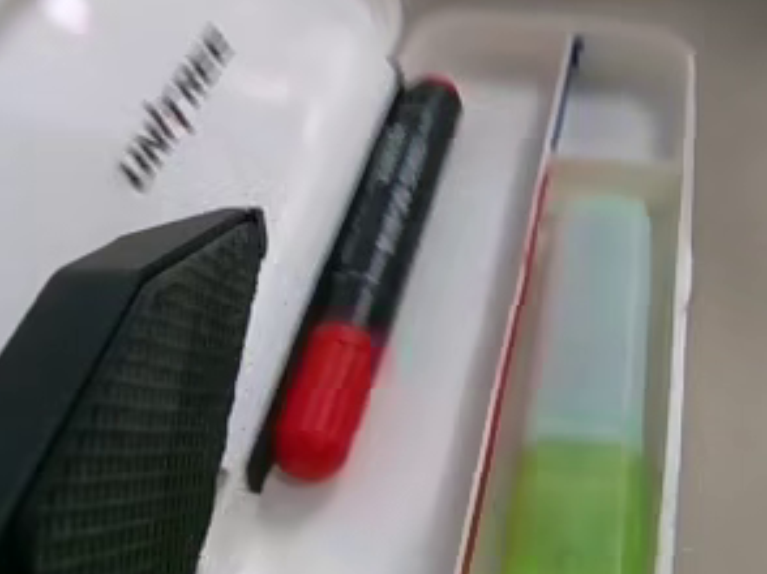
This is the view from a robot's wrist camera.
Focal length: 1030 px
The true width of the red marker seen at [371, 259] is 1.7 cm.
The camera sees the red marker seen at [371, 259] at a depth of 23.5 cm.
